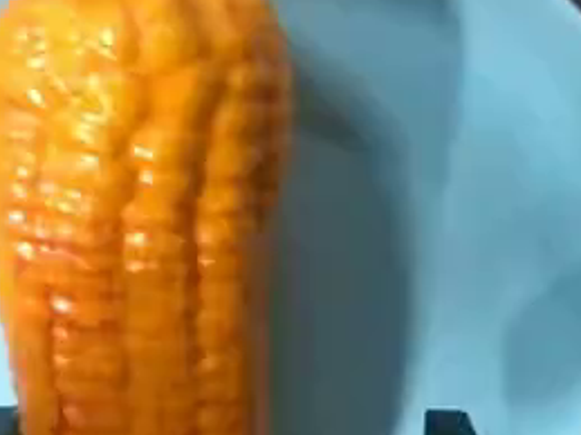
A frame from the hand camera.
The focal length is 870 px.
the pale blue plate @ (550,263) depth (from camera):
17 cm
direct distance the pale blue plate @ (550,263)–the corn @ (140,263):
9 cm
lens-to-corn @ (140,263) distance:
12 cm
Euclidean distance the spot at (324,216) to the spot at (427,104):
3 cm
